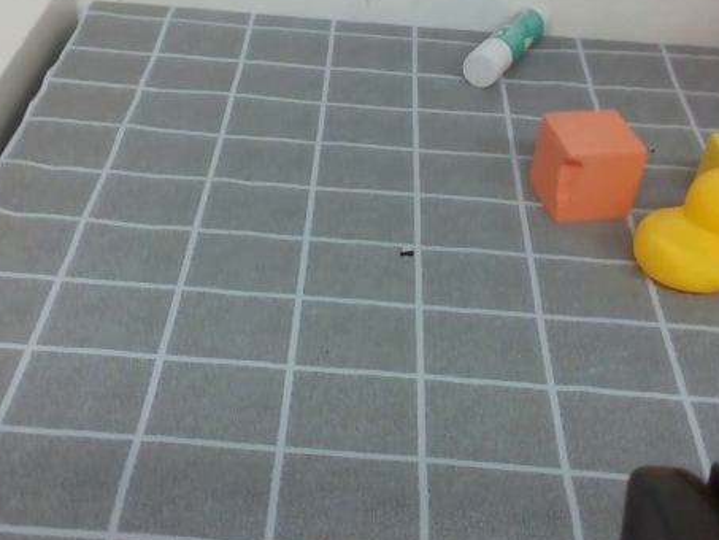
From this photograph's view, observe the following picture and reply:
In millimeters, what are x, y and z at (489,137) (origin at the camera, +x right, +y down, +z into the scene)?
(68, -69, 505)

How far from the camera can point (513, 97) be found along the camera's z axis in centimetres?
53.7

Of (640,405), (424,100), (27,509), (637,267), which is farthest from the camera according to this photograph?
(424,100)

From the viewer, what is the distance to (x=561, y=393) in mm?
364

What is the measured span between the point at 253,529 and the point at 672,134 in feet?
1.07

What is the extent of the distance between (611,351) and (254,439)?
14.7cm

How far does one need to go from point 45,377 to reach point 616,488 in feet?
0.69

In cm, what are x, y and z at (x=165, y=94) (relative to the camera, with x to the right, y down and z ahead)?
(-10.5, -9.5, 52.0)

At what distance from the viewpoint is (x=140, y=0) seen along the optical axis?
0.60 meters

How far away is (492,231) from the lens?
0.44m

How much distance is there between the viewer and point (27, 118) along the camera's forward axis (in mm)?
494

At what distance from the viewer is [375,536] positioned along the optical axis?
0.31m

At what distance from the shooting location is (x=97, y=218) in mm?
431

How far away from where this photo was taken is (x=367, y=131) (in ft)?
1.65

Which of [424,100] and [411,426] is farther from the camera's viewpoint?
[424,100]

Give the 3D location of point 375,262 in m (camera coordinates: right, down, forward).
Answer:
(0.007, -0.003, 0.418)

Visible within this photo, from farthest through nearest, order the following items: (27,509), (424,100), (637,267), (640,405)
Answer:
(424,100), (637,267), (640,405), (27,509)

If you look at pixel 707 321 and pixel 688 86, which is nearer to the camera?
pixel 707 321

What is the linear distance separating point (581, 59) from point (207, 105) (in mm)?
225

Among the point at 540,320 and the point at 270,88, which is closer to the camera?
the point at 540,320

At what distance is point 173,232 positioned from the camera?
16.77 inches

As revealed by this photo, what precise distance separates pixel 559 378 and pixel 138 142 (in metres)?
0.24

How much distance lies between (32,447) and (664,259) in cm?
26.2
